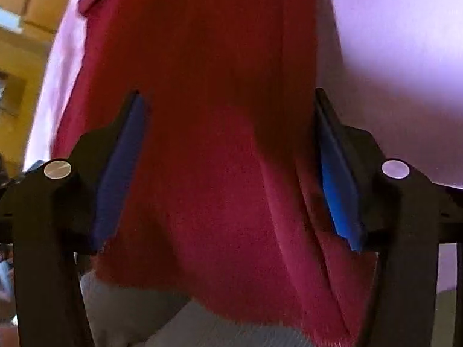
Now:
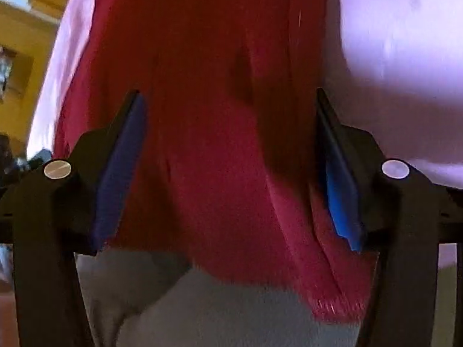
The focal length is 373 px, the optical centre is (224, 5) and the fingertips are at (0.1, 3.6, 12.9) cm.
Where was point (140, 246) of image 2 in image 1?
[138, 283]
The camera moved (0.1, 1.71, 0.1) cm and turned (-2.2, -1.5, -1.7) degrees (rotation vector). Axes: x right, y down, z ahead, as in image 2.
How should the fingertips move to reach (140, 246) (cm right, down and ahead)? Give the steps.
Same point in image 1: (138, 283)
Lens distortion: too large to triangulate
Depth ≈ 14.7 cm
Right of the camera ≈ -4.0 cm
Down from the camera ≈ 11.5 cm
From the fingertips = (right, down, depth) - fingertips = (-4.0, 11.5, 14.7) - (0.1, 3.6, 12.9) = (-4.1, 7.9, 1.8) cm
Is that point where the fingertips would close? no
